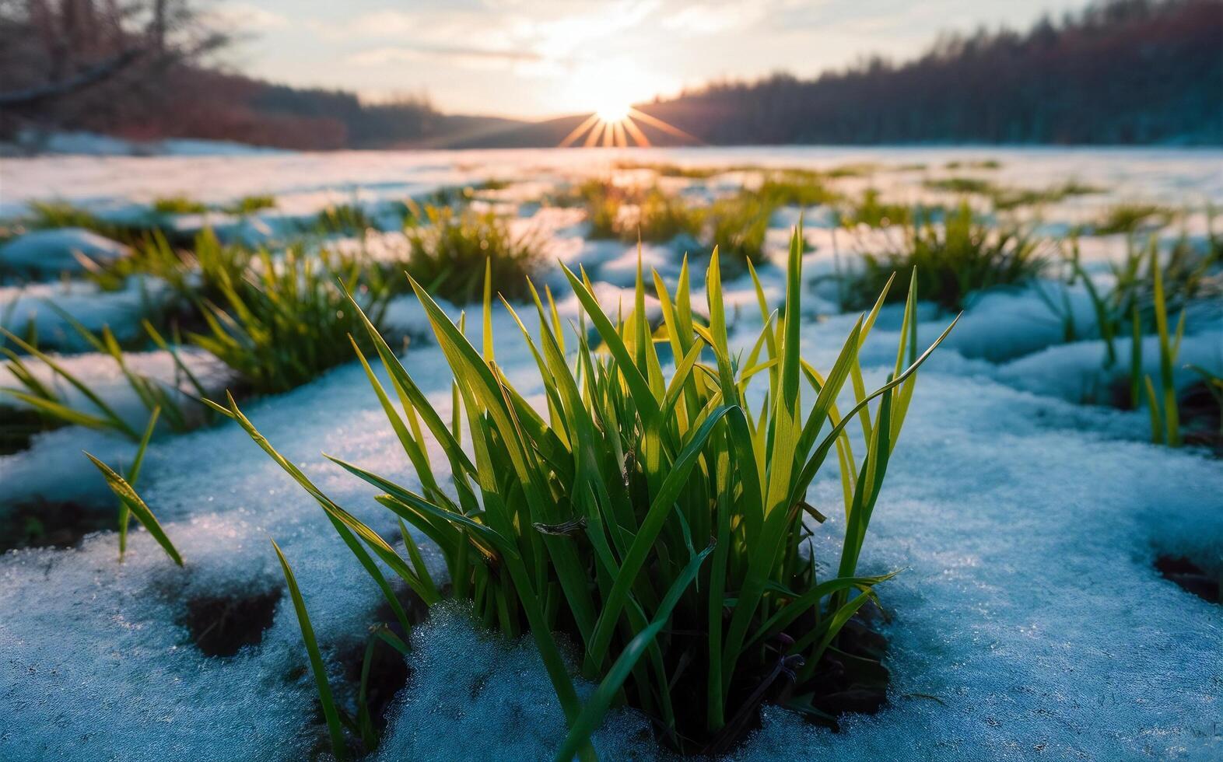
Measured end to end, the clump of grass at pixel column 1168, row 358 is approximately 0.14 m.
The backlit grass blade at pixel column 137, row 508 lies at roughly 0.42 m from the camera.
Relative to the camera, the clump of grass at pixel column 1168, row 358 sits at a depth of 0.56 m.
